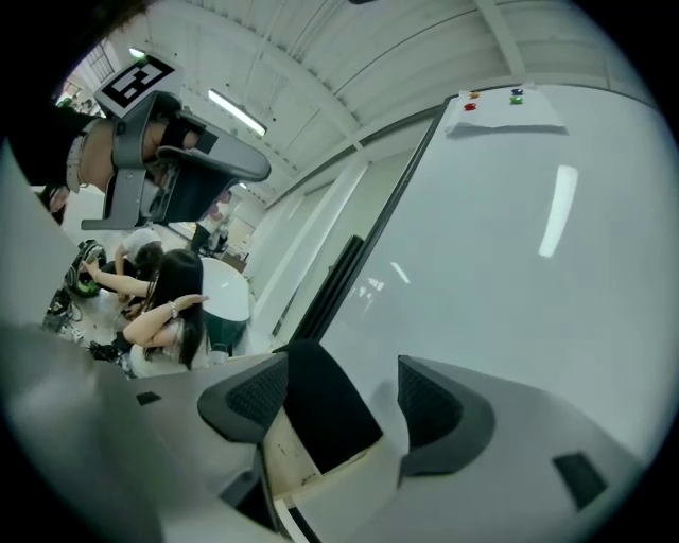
Q: Report the depth value at the spot at pixel x=479, y=303. [cm]
A: 9.1
Q: Tell me by how much the spot at pixel x=302, y=247 is farther from the camera than the spot at pixel x=373, y=292. [cm]
A: 133.4
Q: Say which is nearer to the lens: the spot at pixel x=320, y=248 or the spot at pixel x=352, y=250.
A: spot at pixel x=352, y=250
Q: What's farther from the viewpoint: the spot at pixel x=384, y=161 or the spot at pixel x=470, y=217?
A: spot at pixel x=384, y=161
